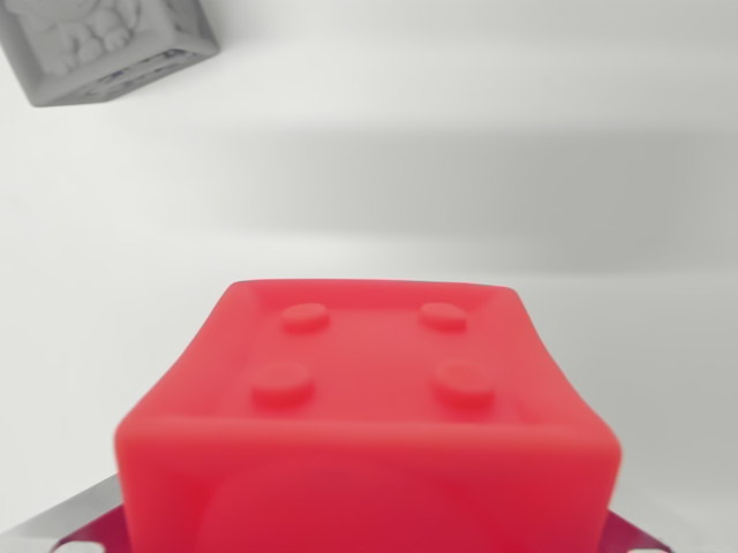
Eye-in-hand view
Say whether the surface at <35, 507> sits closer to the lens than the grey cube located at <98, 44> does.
No.

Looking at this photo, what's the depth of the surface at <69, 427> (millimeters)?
284 mm.

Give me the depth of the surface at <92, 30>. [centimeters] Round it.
19 cm.

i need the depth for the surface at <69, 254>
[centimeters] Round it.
26 cm.

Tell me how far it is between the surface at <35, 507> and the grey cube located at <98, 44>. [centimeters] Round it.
24 cm.

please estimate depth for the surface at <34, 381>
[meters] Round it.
0.28 m.

